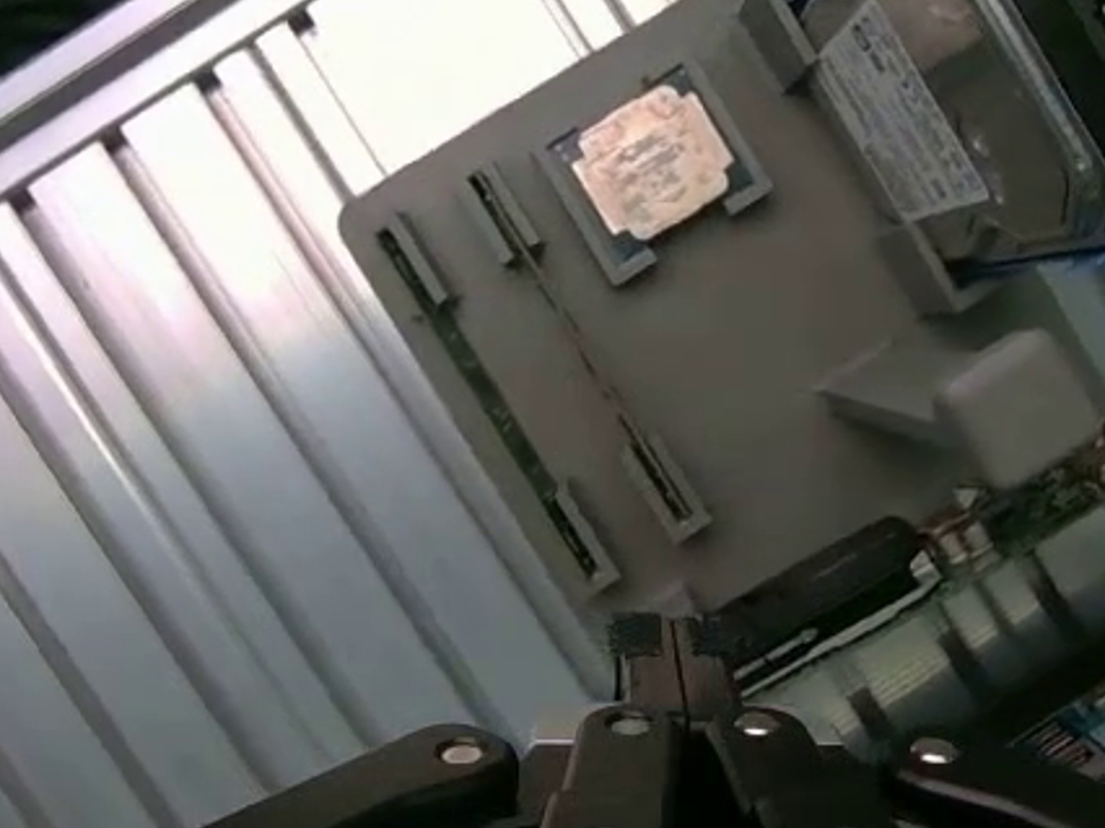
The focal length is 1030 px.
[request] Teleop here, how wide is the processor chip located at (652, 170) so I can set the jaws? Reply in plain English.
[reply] 5.0 centimetres, roughly.
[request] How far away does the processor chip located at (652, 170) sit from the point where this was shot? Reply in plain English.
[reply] About 34.8 centimetres from the camera.
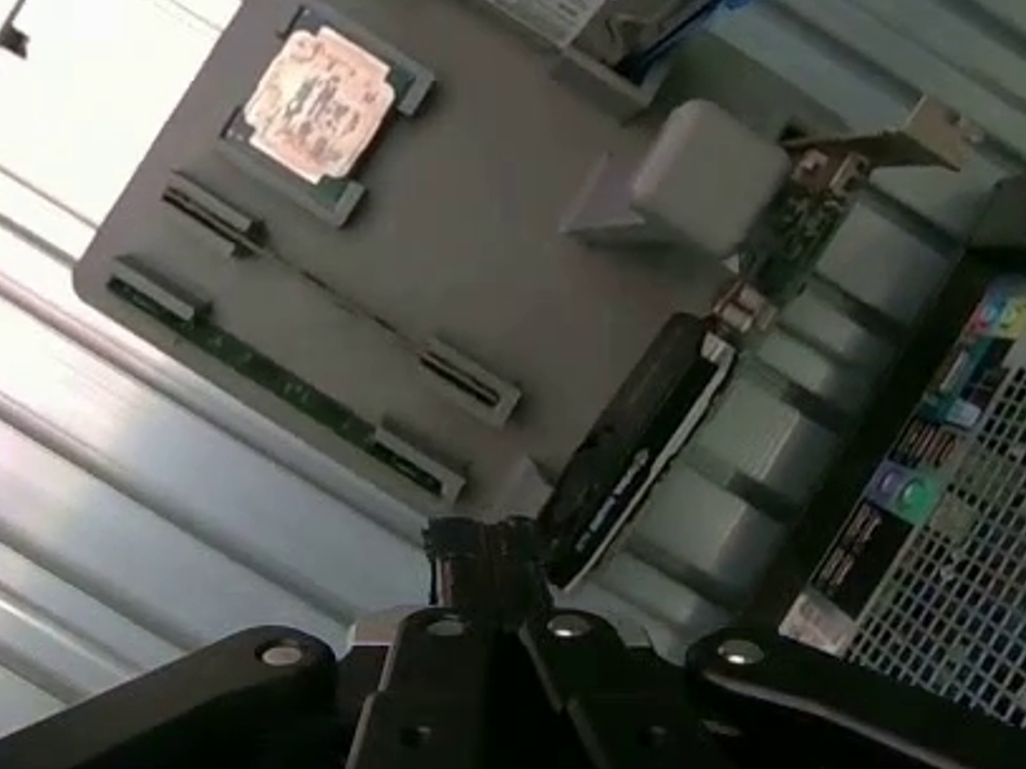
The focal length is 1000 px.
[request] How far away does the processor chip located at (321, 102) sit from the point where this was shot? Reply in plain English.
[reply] About 34.7 centimetres from the camera.
